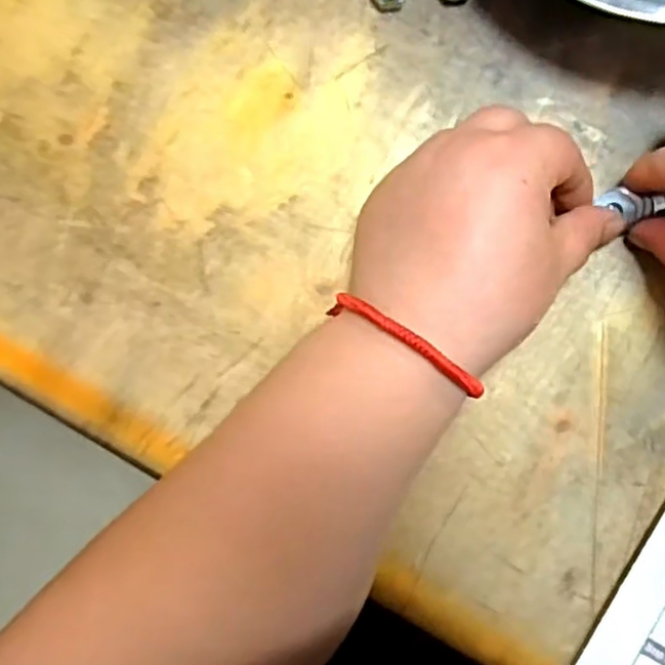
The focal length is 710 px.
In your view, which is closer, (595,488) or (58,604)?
(58,604)

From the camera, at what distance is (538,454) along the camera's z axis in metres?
0.308

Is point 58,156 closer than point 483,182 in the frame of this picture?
No

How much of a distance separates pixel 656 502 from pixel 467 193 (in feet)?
0.553

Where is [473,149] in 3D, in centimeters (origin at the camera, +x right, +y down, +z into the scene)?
(5.0, -6.5, 24.7)

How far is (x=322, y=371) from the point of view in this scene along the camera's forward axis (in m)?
0.254

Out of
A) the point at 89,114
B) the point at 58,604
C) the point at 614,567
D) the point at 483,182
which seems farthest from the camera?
the point at 89,114

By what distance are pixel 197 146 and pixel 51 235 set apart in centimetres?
7.6

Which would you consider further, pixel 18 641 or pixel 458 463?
pixel 458 463

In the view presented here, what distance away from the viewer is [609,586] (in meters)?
0.302

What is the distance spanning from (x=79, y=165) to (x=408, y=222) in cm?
16.6

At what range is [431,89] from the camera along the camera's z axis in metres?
0.317

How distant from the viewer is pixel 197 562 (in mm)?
245

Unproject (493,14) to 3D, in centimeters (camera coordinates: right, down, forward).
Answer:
(7.3, -14.4, 31.6)

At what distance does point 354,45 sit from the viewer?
32.2cm

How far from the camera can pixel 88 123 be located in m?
0.334

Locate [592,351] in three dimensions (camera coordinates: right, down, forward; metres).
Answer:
(0.117, 0.009, 0.308)

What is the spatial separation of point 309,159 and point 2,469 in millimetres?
995

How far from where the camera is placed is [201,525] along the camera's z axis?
247mm

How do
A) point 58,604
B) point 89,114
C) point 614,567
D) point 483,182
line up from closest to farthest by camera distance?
point 483,182 < point 58,604 < point 614,567 < point 89,114

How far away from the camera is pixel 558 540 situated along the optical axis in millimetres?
308

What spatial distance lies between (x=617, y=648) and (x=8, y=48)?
14.94 inches

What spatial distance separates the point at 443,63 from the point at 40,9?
0.604 ft
